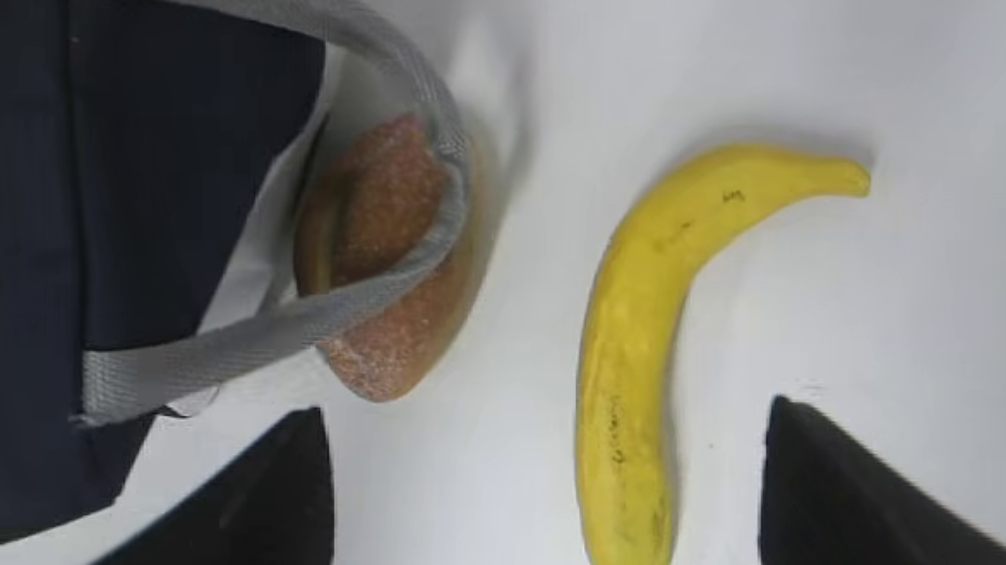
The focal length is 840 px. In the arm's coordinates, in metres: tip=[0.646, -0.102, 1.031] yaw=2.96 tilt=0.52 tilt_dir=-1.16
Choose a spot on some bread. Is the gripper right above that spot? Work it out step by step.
Bread: at (408, 336)
Going straight down, the gripper lands at: (707, 346)
Offset right in the image ≈ -0.107 m
Offset up in the image ≈ 0.008 m
Image right, in the arm's axes = (cos(yaw), sin(yaw)) = (cos(2.96), sin(2.96)) = (-0.984, 0.181)
Image up, in the arm's axes = (-sin(yaw), cos(yaw)) = (-0.181, -0.984)
Move = offset right × image right + offset up × image up = -0.107 × (-0.984, 0.181) + 0.008 × (-0.181, -0.984) = (0.104, -0.027) m
Target = tip + move = (0.646, -0.102) + (0.104, -0.027) = (0.750, -0.129) m
Distance to move = √(0.104² + (-0.027)²) = 0.107 m
Lined up (within 0.02 m)? 0.107 ≥ 0.02, so no
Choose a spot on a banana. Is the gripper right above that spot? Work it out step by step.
Banana: at (643, 375)
Going straight down, the gripper lands at: (707, 346)
Offset right in the image ≈ -0.021 m
Offset up in the image ≈ -0.009 m
Image right, in the arm's axes = (cos(yaw), sin(yaw)) = (cos(2.96), sin(2.96)) = (-0.984, 0.181)
Image up, in the arm's axes = (-sin(yaw), cos(yaw)) = (-0.181, -0.984)
Move = offset right × image right + offset up × image up = -0.021 × (-0.984, 0.181) + (-0.009) × (-0.181, -0.984) = (0.022, 0.005) m
Target = tip + move = (0.646, -0.102) + (0.022, 0.005) = (0.668, -0.097) m
Distance to move = √(0.022² + 0.005²) = 0.023 m
Lined up (within 0.02 m)? 0.023 ≥ 0.02, so no
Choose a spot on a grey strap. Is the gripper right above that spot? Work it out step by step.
Grey strap: at (259, 331)
Going straight down, the gripper lands at: (707, 346)
Offset right in the image ≈ -0.118 m
Offset up in the image ≈ 0.014 m
Image right, in the arm's axes = (cos(yaw), sin(yaw)) = (cos(2.96), sin(2.96)) = (-0.984, 0.181)
Image up, in the arm's axes = (-sin(yaw), cos(yaw)) = (-0.181, -0.984)
Move = offset right × image right + offset up × image up = -0.118 × (-0.984, 0.181) + 0.014 × (-0.181, -0.984) = (0.114, -0.035) m
Target = tip + move = (0.646, -0.102) + (0.114, -0.035) = (0.760, -0.137) m
Distance to move = √(0.114² + (-0.035)²) = 0.119 m
Lined up (within 0.02 m)? 0.119 ≥ 0.02, so no
